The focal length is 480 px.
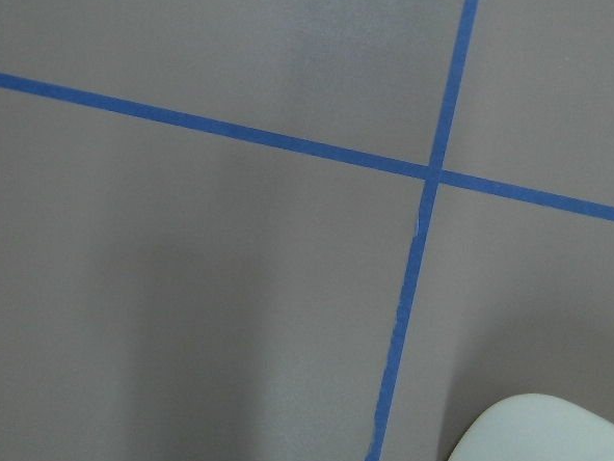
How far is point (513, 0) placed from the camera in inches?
13.74

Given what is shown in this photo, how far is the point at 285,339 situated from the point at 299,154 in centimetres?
13.3

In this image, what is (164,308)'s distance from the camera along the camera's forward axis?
1.122 feet

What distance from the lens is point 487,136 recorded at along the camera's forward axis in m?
0.348

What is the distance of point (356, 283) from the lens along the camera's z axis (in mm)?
345

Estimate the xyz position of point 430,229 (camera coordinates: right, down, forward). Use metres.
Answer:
(0.089, 0.000, 0.346)

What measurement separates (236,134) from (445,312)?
19.7 cm

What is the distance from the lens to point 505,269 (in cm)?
34.7

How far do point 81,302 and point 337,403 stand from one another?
0.195 metres

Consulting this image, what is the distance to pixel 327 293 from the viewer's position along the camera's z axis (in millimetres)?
345

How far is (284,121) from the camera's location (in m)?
0.345

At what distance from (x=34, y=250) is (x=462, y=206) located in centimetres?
30.8

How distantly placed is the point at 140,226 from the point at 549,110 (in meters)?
0.306

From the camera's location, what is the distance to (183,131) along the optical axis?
0.343 meters

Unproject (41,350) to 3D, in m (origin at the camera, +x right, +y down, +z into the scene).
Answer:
(-0.189, 0.085, 0.340)

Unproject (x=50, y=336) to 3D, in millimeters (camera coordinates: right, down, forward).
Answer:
(-182, 76, 340)

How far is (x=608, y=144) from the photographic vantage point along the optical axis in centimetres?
34.9

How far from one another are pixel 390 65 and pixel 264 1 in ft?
0.335
